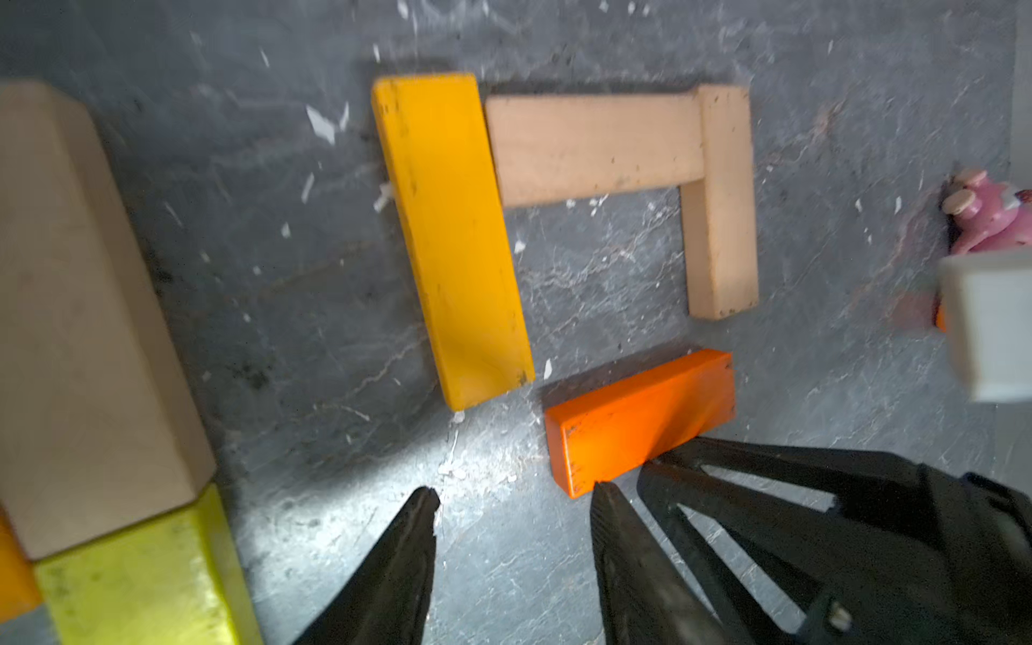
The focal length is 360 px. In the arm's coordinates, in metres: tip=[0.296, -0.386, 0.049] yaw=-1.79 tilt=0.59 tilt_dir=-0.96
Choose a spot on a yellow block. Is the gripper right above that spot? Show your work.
Yellow block: at (453, 239)
Where the gripper would land: (473, 456)
Error right in the picture ≈ -0.010 m
Error up in the picture ≈ 0.069 m
Picture right, in the arm's axes = (cos(yaw), sin(yaw)) = (cos(-1.79), sin(-1.79)) = (-0.217, -0.976)
Picture up, in the arm's axes = (-sin(yaw), cos(yaw)) = (0.976, -0.217)
Move = error right × picture right + error up × picture up = -0.010 × (-0.217, -0.976) + 0.069 × (0.976, -0.217) = (0.070, -0.005) m
Goal = tip + move = (0.296, -0.386) + (0.070, -0.005) = (0.366, -0.391) m
Length of the move = √(0.070² + (-0.005)²) = 0.070 m
Lined up (within 0.02 m)? 0.070 ≥ 0.02, so no
